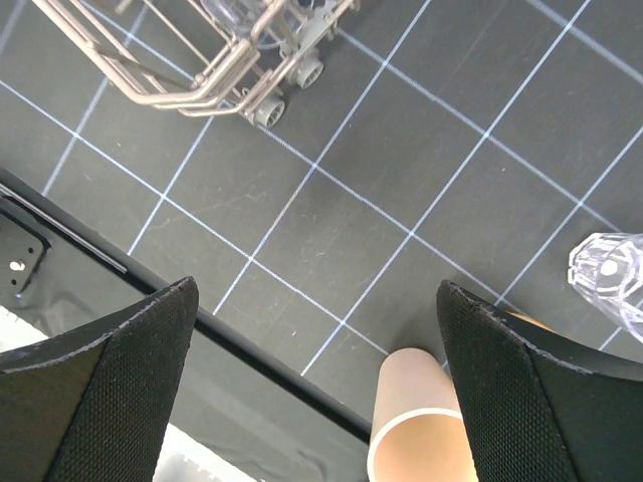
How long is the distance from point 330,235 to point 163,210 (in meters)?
0.165

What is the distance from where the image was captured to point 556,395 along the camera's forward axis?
2.92 inches

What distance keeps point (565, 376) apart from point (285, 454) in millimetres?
400

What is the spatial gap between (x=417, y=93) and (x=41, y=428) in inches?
13.75

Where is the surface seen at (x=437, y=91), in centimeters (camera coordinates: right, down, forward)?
(10.1, -13.1, 34.5)

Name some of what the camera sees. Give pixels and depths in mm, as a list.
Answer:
- black strip (258,359): 402 mm
- tan cup (422,433): 339 mm

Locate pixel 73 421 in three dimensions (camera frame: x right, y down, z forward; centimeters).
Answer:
(-4.9, 3.6, 7.7)

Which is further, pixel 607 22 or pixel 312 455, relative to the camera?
pixel 312 455

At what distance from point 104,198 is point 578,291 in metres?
0.461

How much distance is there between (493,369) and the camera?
101 mm

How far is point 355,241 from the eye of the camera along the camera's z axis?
1.220 ft

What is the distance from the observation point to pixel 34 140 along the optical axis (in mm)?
385

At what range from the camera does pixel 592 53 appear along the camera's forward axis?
1.082 ft

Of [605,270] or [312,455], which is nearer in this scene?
[605,270]

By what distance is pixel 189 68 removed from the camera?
1.184ft

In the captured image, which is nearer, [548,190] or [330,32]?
[330,32]

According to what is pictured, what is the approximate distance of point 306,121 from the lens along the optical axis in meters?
0.359

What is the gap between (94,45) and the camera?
210 mm
